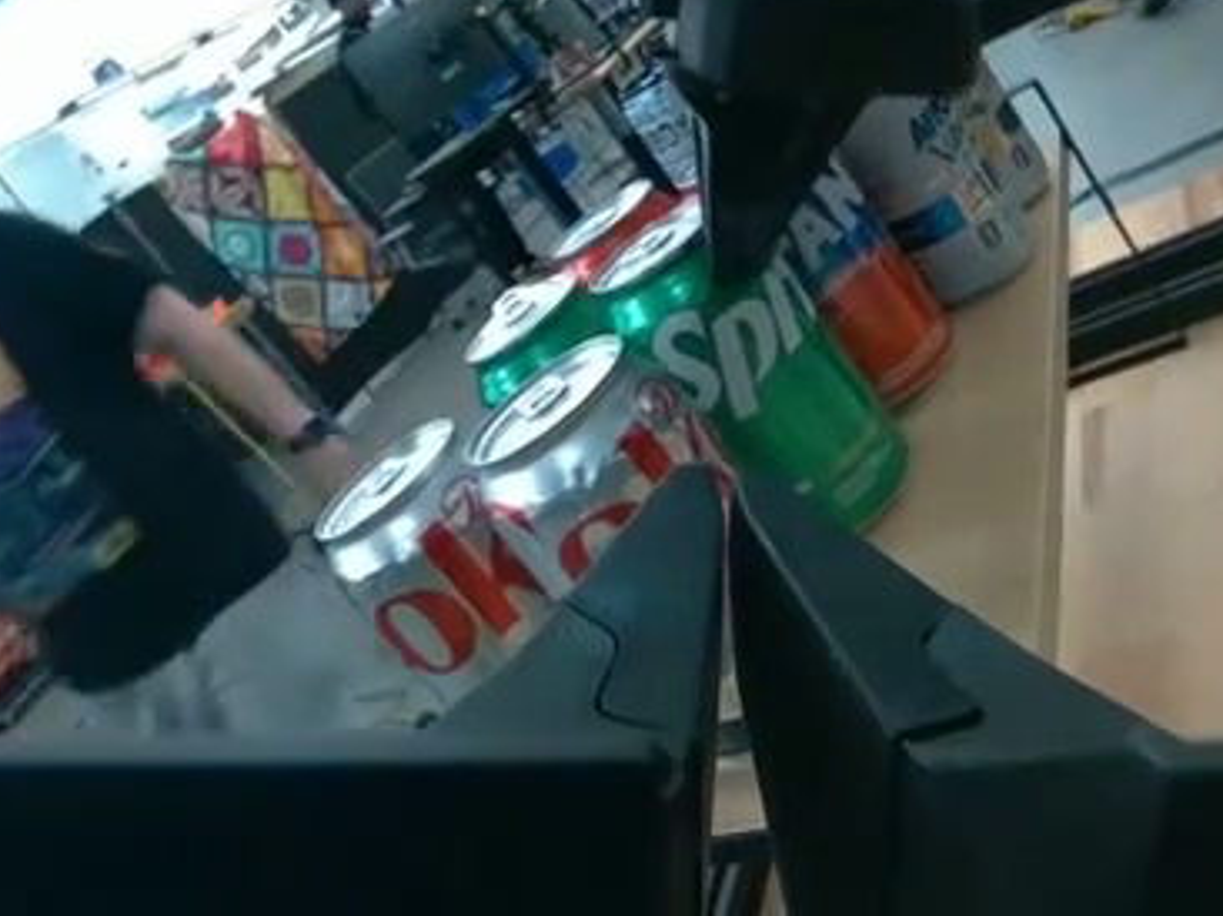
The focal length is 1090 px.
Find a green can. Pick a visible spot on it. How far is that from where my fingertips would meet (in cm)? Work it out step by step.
Where the fingertips would meet: at (725, 513), depth: about 11.0 cm
Green can: at (542, 315), depth: about 38.8 cm
Forward = object depth - fingertip depth = 38.8 - 11.0 = 27.8 cm
Right of the fingertips: about -3.9 cm
Down from the fingertips: about -2.2 cm
Straight-line distance = sqrt(forward^2 + right^2 + down^2) = sqrt(27.8^2 + (-3.9)^2 + (-2.2)^2) = 28.2 cm
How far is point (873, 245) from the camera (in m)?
0.419
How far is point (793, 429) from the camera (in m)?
0.363
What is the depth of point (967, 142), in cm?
45.7
